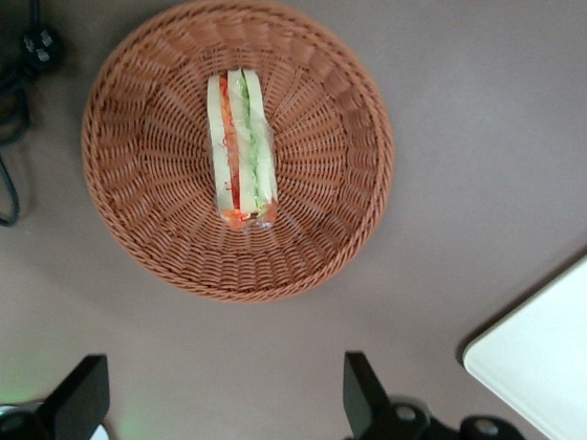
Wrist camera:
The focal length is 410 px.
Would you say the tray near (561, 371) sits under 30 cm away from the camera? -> no
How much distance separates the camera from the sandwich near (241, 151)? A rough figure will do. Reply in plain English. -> Close to 36 cm.
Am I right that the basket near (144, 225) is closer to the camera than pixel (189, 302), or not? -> yes
